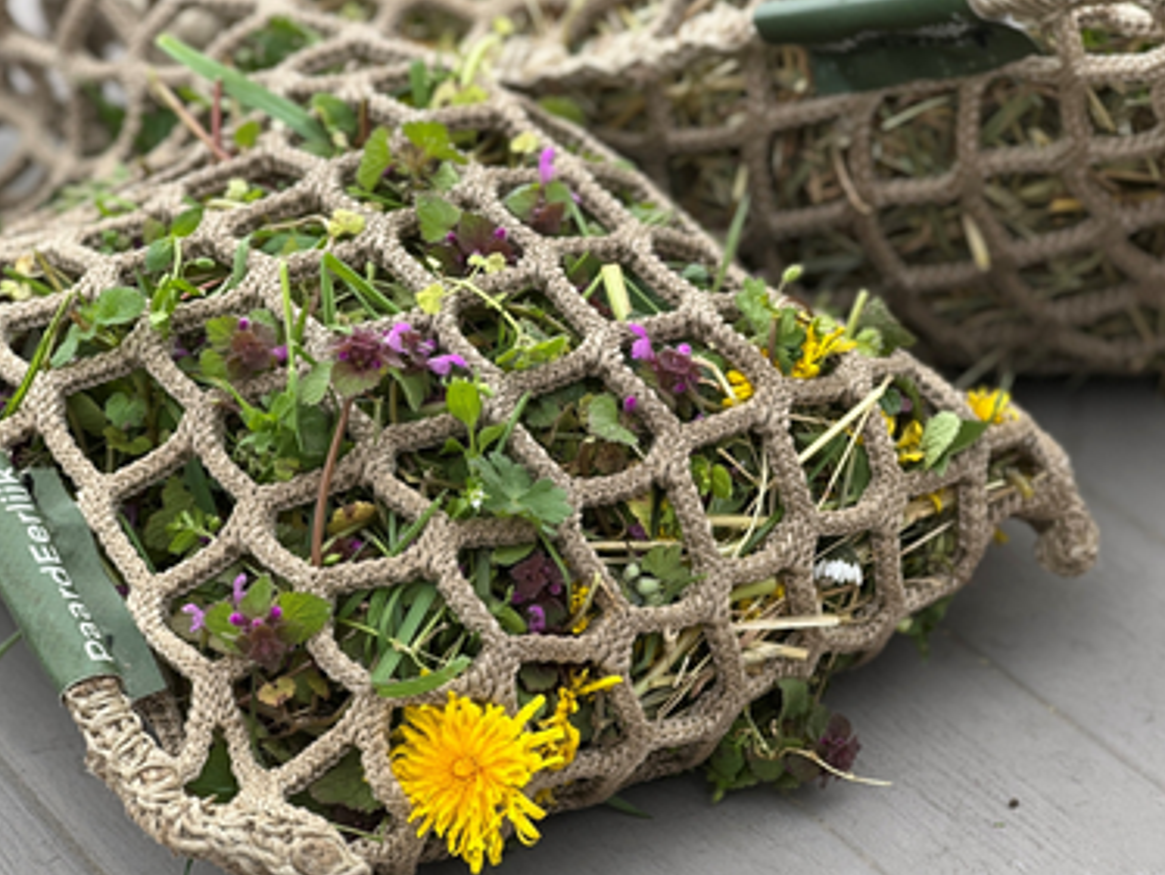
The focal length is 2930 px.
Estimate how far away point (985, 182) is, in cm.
77.8
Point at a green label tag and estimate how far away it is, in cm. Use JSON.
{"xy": [51, 574], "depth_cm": 65.6}
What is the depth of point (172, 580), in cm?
65.4
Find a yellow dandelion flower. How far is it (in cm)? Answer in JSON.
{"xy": [475, 773], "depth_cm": 63.7}
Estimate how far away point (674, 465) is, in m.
0.673
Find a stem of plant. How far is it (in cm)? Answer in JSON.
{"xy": [325, 484], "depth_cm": 65.0}
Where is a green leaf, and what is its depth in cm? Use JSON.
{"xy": [521, 493], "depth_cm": 65.4}
